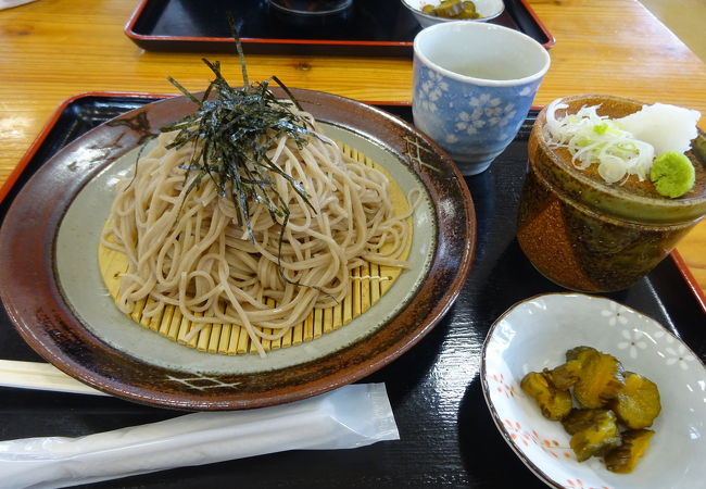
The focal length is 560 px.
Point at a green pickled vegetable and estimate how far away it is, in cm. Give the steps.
Position in the image: (546, 396)
Edges: (525, 376), (568, 413)
Apparent span = √((568 − 525)² + (413 − 376)²) = 57 px
True span ≈ 2.5 cm
Distance = focal length × true span / apparent span = 560 × 2.5 / 57 = 24.6 cm
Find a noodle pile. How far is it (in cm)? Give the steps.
Position in the image: (256, 264)
Edges: (106, 247), (408, 223)
Apparent span = √((408 − 106)² + (247 − 223)²) = 303 px
True span ≈ 15.9 cm
Distance = focal length × true span / apparent span = 560 × 15.9 / 303 = 29.4 cm
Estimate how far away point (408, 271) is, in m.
0.288
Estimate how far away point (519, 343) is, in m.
0.264
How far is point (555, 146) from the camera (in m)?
0.283
